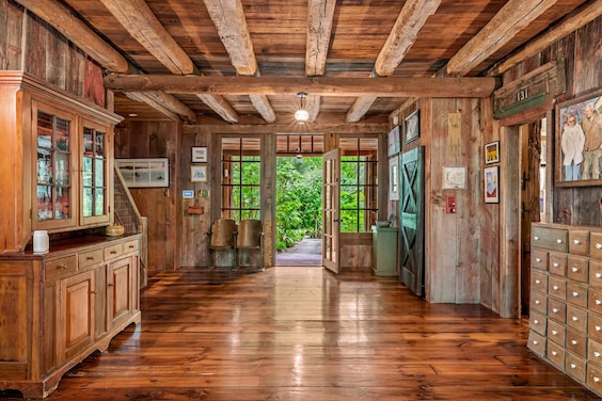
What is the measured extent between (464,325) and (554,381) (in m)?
1.21

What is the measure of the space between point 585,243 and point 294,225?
8.99 meters

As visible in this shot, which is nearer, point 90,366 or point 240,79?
point 90,366

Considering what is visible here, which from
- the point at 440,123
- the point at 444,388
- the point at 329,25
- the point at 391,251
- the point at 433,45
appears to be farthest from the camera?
the point at 391,251

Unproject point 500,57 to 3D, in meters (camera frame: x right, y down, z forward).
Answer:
(2.10, -1.51, 4.35)

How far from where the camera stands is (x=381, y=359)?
10.4 feet

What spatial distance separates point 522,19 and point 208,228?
18.4 ft

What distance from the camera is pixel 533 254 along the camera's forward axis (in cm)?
339

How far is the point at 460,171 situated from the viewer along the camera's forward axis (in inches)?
194

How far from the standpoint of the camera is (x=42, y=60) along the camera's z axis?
327 cm

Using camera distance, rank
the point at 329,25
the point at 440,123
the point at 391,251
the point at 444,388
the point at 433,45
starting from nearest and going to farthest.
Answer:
the point at 444,388, the point at 329,25, the point at 433,45, the point at 440,123, the point at 391,251

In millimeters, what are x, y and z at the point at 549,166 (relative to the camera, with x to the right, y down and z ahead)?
(2173, -294, 3614)

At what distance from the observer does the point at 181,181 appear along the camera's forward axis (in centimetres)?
724

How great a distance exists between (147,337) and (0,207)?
5.51 ft

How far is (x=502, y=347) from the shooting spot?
3474 millimetres

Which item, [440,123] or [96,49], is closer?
[96,49]

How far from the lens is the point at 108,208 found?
3.86 m

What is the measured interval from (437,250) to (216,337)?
278cm

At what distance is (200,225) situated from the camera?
7.26 metres

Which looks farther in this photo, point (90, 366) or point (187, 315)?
point (187, 315)

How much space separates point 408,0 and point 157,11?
6.44ft

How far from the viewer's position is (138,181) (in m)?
6.97

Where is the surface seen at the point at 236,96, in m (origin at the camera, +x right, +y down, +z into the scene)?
(-0.94, -1.51, 5.99)
